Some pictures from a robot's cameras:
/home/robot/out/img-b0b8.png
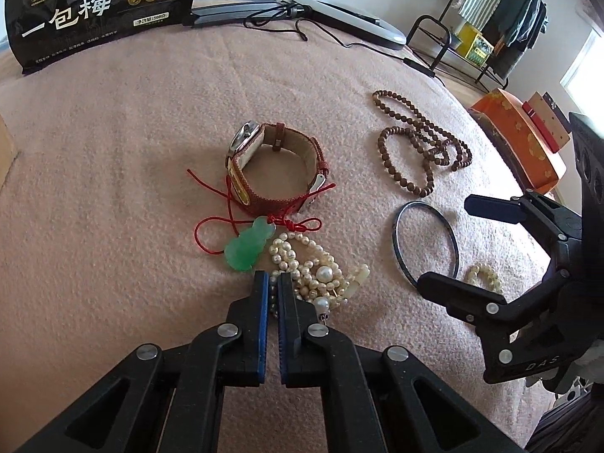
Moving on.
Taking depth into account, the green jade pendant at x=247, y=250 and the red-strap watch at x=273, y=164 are 0.06 m apart.
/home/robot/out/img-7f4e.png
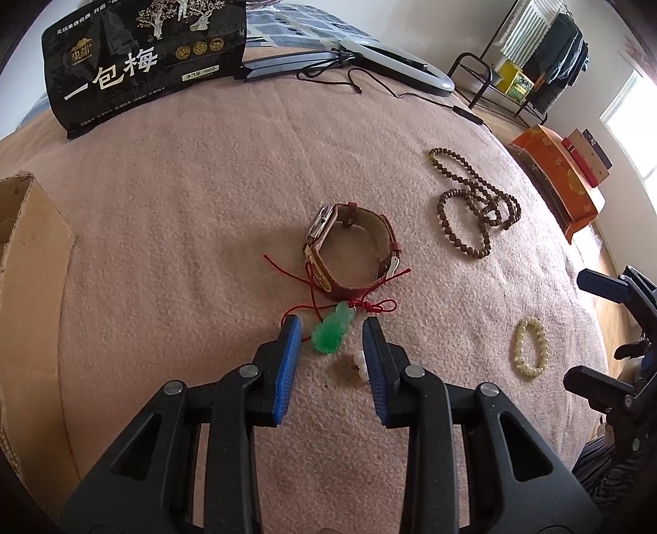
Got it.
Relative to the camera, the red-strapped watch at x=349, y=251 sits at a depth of 0.16 m.
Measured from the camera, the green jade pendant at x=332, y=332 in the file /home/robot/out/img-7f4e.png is 0.13 m away.
